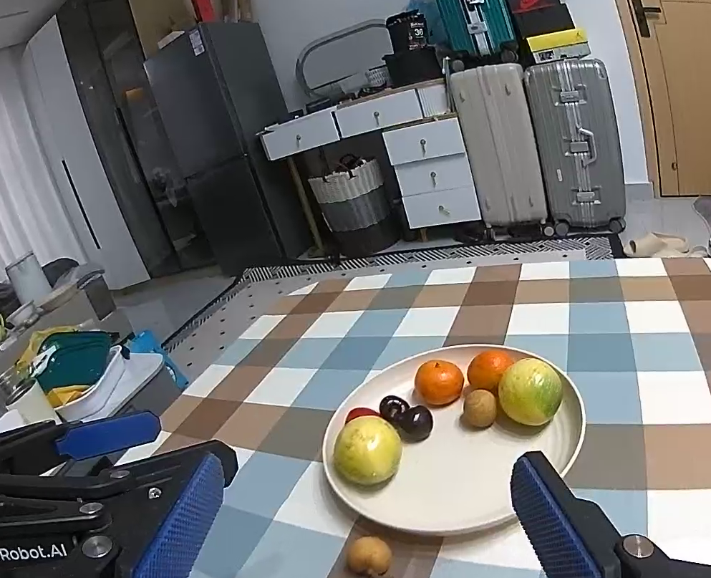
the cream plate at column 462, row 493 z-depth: 26.7 cm.
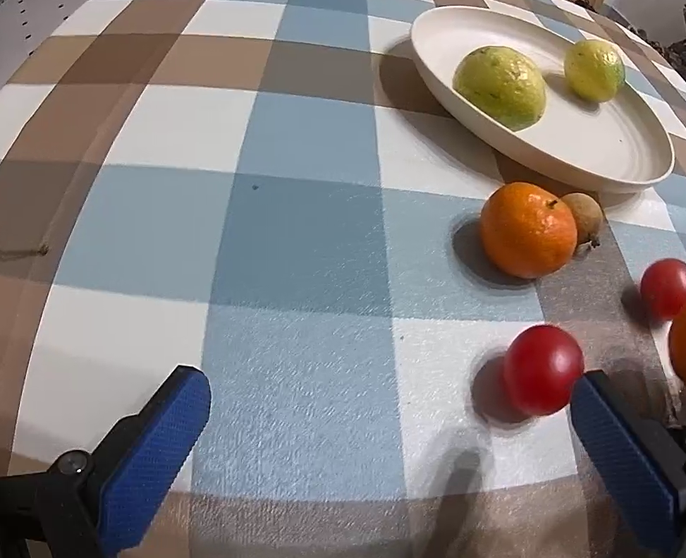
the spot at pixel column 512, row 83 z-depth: 18.2 cm.
